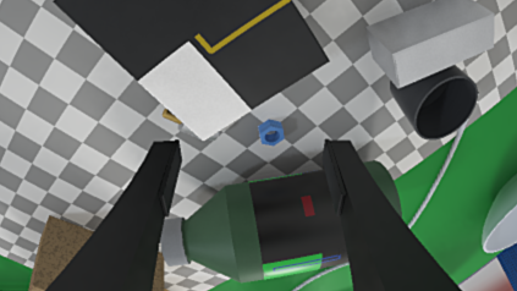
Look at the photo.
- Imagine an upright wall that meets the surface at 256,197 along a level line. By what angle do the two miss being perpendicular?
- 85 deg
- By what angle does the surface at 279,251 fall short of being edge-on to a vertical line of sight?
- 58 deg
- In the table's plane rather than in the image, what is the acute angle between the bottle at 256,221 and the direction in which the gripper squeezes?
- 4 deg
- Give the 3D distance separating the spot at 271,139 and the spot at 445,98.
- 10.9 centimetres
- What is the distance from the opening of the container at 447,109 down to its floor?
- 2.6 centimetres
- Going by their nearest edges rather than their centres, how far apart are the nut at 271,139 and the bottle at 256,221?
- 2.1 centimetres
